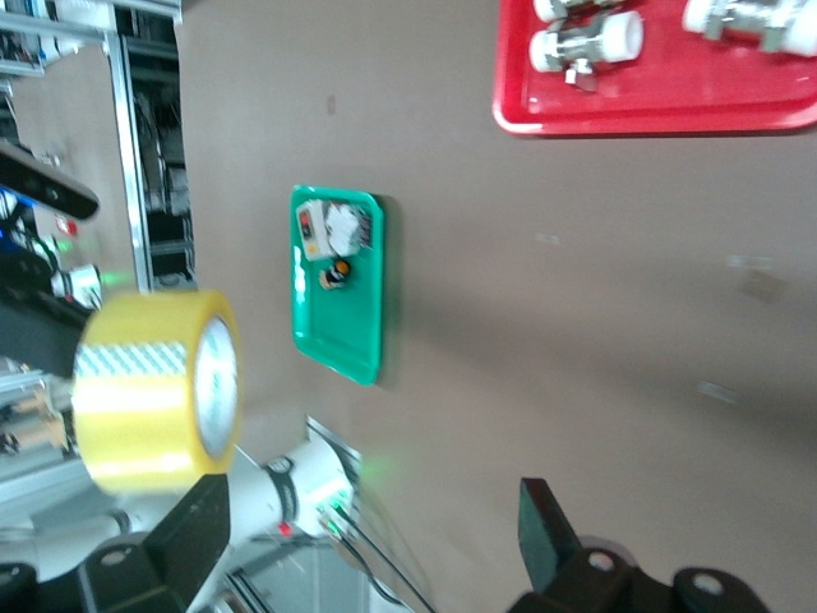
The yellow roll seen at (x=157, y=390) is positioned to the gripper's left.
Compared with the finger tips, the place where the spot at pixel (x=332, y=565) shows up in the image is lower.
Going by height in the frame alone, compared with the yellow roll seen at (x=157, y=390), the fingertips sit lower.
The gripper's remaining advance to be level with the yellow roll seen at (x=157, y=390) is 7.7 cm.
